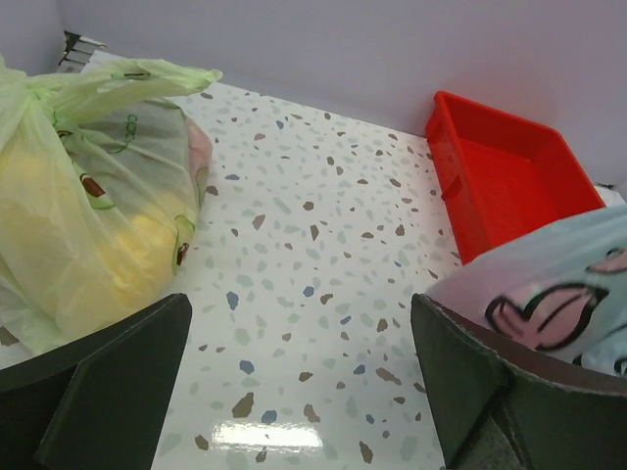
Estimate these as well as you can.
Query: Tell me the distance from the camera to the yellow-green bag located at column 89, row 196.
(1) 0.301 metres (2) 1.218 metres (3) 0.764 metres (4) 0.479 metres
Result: 1
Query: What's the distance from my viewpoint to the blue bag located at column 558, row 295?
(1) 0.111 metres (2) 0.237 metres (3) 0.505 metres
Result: 2
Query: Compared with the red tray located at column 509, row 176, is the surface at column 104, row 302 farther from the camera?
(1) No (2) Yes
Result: 1
